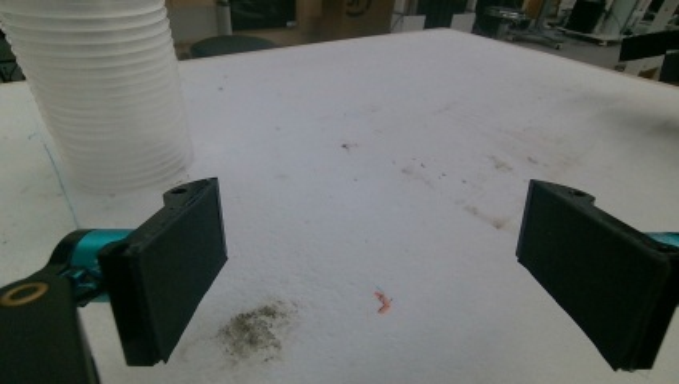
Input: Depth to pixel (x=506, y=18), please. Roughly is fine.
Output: About 2633 millimetres
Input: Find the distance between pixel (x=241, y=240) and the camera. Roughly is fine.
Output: About 174 millimetres
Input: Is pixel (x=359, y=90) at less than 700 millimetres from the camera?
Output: Yes
